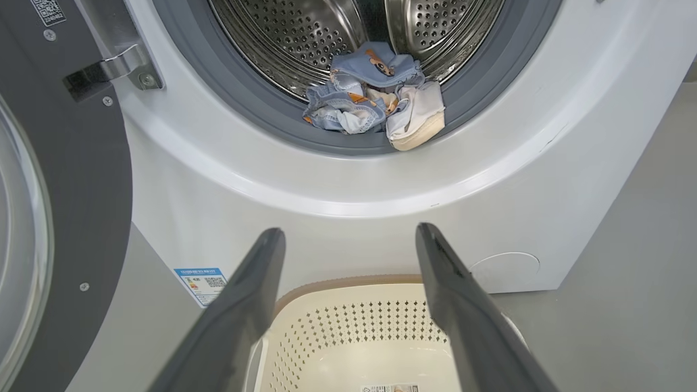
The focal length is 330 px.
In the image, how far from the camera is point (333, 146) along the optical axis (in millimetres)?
329

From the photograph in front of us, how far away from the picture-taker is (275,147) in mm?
330

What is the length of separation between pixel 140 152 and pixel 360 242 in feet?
0.815

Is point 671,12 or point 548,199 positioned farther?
point 548,199

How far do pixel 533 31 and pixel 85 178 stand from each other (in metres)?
0.350

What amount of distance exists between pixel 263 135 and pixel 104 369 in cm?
42.9

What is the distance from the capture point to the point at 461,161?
1.107 feet

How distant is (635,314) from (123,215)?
0.644m

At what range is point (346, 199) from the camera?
0.375 metres

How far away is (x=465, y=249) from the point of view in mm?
415

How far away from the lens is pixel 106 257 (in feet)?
0.857

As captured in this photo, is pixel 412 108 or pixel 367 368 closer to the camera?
pixel 412 108

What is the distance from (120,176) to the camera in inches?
10.20

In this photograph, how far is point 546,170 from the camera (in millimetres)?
325

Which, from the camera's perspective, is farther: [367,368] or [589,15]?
[367,368]

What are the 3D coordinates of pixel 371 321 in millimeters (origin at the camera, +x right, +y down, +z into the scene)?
(30, 166, 452)

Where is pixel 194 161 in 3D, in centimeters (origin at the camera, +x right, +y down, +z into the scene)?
(-14.9, -3.3, 32.4)
